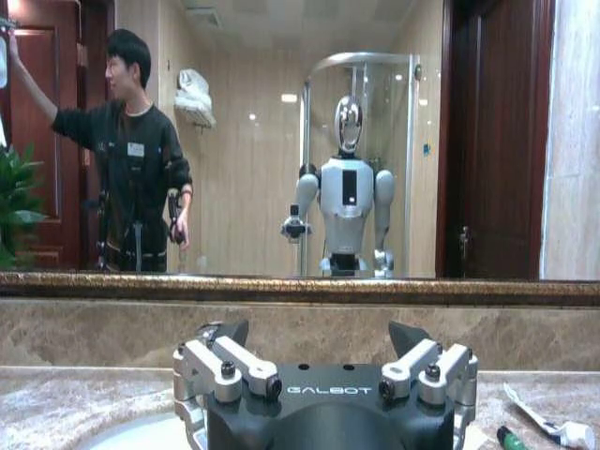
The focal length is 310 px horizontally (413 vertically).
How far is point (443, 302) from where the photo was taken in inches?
25.62

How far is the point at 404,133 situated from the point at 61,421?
240.1cm

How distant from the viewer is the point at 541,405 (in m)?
0.596

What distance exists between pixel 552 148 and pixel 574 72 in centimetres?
15.5

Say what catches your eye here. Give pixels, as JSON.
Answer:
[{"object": "white tube", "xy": [576, 435]}]

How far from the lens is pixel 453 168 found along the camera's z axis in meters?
1.876

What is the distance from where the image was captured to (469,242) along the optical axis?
5.883 feet

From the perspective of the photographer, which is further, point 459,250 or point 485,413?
point 459,250

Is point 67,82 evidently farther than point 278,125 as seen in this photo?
No

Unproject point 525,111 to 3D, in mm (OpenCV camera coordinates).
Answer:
(1004, -408, 1397)

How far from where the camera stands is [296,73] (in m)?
3.022

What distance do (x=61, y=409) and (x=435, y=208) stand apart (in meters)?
1.932

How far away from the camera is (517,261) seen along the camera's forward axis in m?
1.438

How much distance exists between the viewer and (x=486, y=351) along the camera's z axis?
2.207ft

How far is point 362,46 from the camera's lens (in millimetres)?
3006

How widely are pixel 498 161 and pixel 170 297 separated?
1.624 meters

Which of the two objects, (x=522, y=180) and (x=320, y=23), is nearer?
(x=522, y=180)

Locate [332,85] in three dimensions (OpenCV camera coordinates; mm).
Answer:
(227, -950, 2685)
